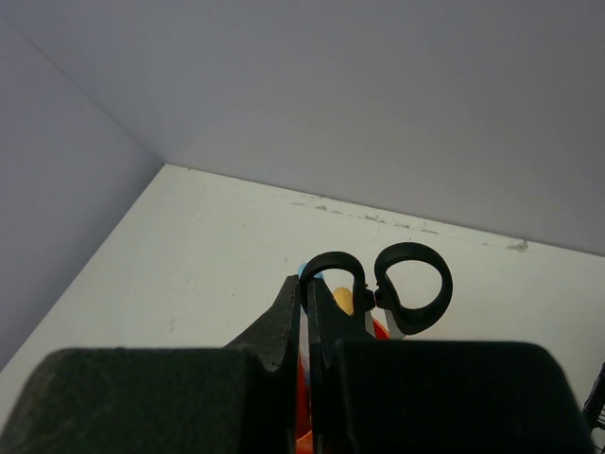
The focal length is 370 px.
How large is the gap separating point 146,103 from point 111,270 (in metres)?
0.284

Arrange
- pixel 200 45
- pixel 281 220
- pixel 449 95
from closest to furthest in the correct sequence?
pixel 449 95 → pixel 200 45 → pixel 281 220

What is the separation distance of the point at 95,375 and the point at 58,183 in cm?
75.8

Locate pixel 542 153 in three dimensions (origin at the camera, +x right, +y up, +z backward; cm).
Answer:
(16.2, 5.2, -25.4)

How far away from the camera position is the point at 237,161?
1.790 ft

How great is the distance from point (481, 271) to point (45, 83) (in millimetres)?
712

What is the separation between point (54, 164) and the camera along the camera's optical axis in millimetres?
644

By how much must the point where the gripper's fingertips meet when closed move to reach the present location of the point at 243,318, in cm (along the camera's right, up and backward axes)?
(-7.4, -8.2, -29.2)

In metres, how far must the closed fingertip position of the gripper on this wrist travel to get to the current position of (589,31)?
0.189

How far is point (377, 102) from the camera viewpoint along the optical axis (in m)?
0.300

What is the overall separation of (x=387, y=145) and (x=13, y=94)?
0.609 metres

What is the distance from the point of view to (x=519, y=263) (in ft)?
1.086

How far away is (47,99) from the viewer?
616mm

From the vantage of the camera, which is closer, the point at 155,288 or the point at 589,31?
the point at 589,31

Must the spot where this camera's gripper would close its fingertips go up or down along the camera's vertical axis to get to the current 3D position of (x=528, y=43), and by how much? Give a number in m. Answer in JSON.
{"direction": "up", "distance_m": 0.125}

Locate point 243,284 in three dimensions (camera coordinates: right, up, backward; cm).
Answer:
(-8.1, -6.9, -47.0)

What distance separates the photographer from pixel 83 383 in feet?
0.105

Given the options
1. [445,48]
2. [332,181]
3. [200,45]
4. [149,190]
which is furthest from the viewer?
[149,190]

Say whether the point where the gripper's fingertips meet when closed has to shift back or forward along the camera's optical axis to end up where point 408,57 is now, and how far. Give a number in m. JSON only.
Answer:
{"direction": "forward", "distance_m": 0.100}

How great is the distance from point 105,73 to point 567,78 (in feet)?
1.884

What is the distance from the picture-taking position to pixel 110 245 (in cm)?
67.2

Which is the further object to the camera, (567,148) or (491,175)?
(491,175)

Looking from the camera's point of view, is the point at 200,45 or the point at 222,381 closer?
the point at 222,381

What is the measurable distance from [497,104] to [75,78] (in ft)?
2.190

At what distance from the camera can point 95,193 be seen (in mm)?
702

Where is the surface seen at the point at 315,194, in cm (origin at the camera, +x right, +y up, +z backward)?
(1.1, 4.7, -49.8)

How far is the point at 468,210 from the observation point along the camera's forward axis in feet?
1.149
